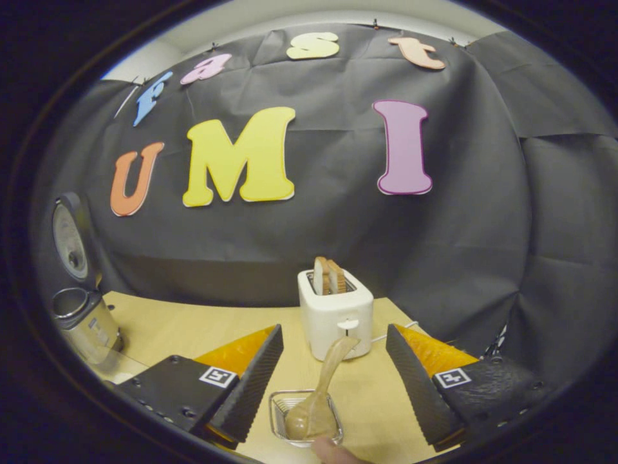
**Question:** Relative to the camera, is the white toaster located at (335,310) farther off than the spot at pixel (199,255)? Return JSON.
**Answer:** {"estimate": false}

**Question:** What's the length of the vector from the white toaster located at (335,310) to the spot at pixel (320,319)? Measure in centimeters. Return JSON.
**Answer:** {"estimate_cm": 3.0}

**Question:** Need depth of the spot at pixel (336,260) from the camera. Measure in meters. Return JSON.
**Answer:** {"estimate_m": 0.519}

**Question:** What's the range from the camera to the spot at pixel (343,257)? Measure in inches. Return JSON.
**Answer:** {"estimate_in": 20.4}

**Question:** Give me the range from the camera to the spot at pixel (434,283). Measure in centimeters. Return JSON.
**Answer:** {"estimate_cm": 50.1}

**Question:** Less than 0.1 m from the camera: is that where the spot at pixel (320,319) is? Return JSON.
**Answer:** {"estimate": false}

